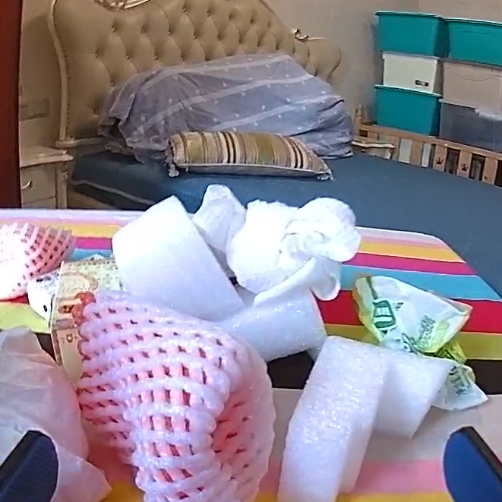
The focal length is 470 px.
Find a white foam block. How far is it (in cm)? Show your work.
Pixel: (324, 426)
Endpoints: (292, 415), (369, 438)
Apparent span = sqrt((369 - 292)^2 + (438 - 415)^2) = 80 px
Actual span: about 3.7 cm
Distance from the camera = focal length * actual span / apparent span = 470 * 3.7 / 80 = 21.7 cm
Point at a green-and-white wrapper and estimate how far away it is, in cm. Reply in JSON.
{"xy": [413, 325], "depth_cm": 27.8}
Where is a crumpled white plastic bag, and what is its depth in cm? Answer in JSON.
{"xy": [1, 420], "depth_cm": 15.9}
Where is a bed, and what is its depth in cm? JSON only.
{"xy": [443, 214], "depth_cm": 134.5}
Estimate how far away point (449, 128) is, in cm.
313.1
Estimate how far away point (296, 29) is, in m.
2.769
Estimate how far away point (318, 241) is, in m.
0.253
